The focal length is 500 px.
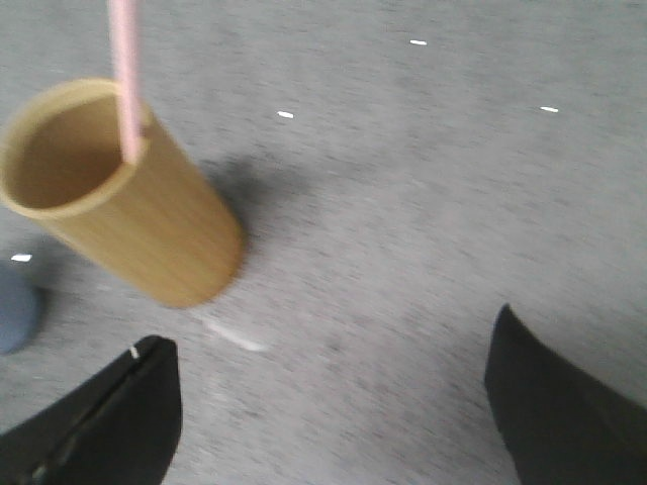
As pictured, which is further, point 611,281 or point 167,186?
point 611,281

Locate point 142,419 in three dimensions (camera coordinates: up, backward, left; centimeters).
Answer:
(-3.6, -9.6, 3.4)

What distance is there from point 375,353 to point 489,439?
0.075 meters

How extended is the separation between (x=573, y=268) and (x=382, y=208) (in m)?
0.121

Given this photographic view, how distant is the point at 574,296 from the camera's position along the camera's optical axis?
28.7 cm

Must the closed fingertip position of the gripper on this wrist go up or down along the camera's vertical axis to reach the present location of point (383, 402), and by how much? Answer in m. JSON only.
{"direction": "down", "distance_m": 0.065}

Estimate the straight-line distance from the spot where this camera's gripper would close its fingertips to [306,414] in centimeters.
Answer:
18.9

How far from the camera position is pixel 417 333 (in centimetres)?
29.6

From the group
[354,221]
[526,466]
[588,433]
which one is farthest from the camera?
[354,221]

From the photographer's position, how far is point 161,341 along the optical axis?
0.108m

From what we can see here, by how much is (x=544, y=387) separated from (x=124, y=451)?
0.246ft

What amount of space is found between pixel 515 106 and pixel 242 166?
0.203 meters

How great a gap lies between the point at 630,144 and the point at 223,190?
278 millimetres

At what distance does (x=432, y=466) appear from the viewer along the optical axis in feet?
0.866

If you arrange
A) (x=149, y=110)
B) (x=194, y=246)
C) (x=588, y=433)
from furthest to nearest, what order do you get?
(x=194, y=246) → (x=149, y=110) → (x=588, y=433)

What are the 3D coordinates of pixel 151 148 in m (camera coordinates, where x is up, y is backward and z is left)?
(0.039, -0.233, 0.079)

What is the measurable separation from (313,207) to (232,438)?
157mm

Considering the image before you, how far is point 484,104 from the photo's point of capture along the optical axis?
36.0cm

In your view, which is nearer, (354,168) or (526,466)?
(526,466)

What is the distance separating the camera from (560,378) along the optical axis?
0.087m

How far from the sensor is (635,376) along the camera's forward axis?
26.2 centimetres

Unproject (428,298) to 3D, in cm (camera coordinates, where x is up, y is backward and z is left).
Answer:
(-4.1, -30.5, -6.6)

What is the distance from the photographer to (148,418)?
9.9 centimetres

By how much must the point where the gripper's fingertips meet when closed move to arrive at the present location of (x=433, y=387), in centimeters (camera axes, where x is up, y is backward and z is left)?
(-5.6, -16.4, -6.0)

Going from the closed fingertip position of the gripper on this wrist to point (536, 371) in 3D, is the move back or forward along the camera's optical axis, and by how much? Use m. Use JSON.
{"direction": "back", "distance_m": 0.025}

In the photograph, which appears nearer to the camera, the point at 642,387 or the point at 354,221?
the point at 642,387

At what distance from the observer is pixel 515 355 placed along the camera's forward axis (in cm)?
9.9
